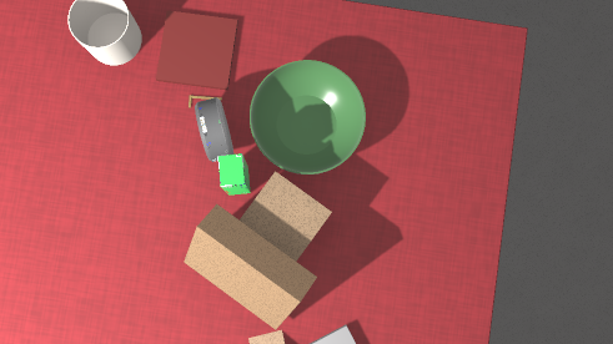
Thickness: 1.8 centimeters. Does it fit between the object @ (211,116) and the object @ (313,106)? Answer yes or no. yes
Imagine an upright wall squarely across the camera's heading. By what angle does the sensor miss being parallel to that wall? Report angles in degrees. 82
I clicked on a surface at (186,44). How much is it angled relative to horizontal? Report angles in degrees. 0
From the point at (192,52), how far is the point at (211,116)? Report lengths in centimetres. 14.1
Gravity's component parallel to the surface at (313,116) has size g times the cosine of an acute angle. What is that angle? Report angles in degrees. 90
